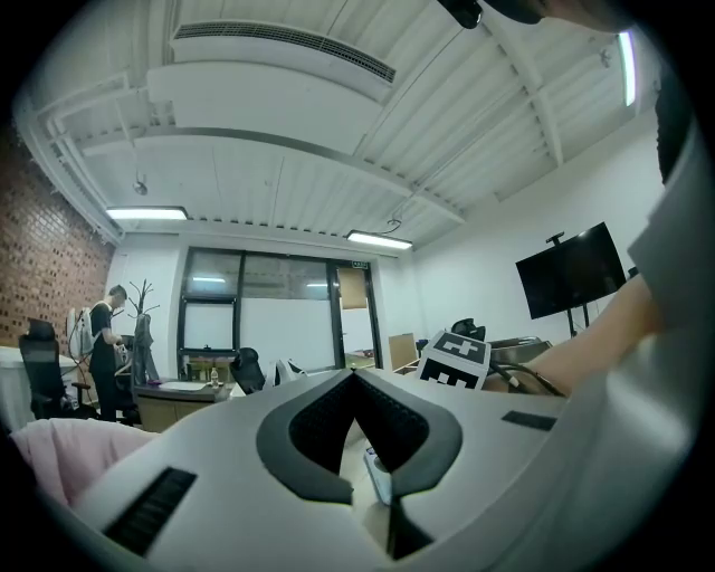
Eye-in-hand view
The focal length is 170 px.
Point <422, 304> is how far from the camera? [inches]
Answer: 138.3 in
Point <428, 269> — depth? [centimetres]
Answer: 344.9 cm
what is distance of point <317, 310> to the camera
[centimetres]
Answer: 305.6 cm
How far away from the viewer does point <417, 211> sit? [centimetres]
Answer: 263.8 cm
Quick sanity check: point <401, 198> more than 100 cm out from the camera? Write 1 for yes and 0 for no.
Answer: 1
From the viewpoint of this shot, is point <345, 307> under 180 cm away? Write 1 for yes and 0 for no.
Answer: 0
